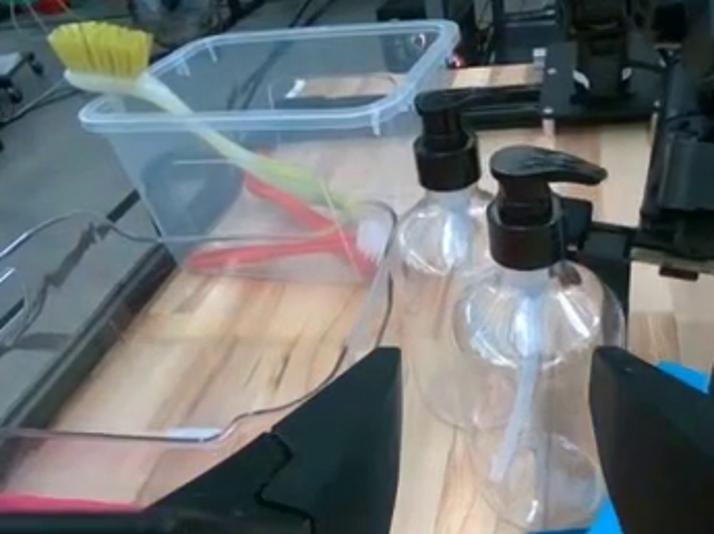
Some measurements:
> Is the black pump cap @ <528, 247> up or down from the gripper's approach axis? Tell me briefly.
You'd move down.
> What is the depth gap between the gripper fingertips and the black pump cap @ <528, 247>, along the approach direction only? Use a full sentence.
The black pump cap @ <528, 247> lies ahead of the gripper tips, along the gripper axis, by 146 millimetres.
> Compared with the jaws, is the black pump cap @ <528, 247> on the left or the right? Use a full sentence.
The side of the gripper that the black pump cap @ <528, 247> is on is the right.
